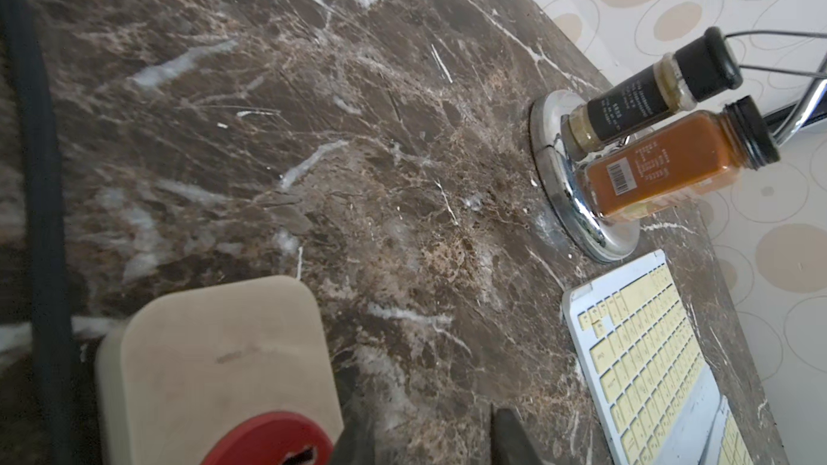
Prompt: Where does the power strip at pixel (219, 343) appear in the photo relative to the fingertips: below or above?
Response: In the photo, the power strip at pixel (219, 343) is above the fingertips.

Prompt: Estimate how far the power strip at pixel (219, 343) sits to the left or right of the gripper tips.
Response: Estimate: 48 millimetres to the left.

